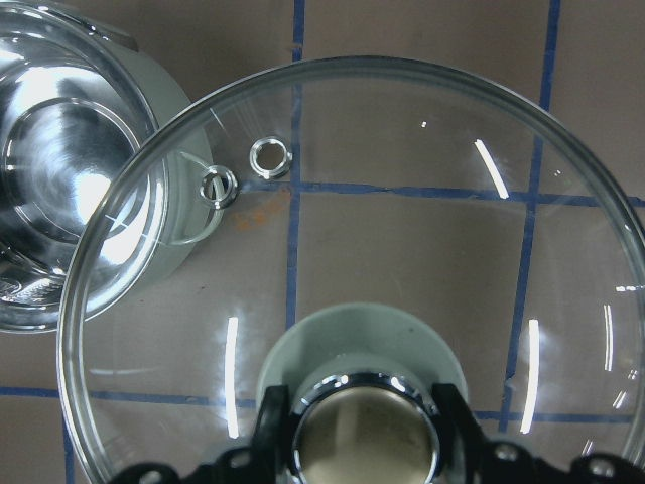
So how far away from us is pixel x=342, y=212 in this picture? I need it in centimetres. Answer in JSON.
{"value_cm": 46.9}
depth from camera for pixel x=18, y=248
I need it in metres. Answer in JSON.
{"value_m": 0.430}
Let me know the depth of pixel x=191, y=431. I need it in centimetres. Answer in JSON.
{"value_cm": 43.2}
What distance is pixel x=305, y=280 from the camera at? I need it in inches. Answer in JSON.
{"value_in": 19.0}
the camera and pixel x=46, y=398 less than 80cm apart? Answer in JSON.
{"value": true}
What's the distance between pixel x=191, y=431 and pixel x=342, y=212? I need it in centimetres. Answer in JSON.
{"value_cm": 25.0}
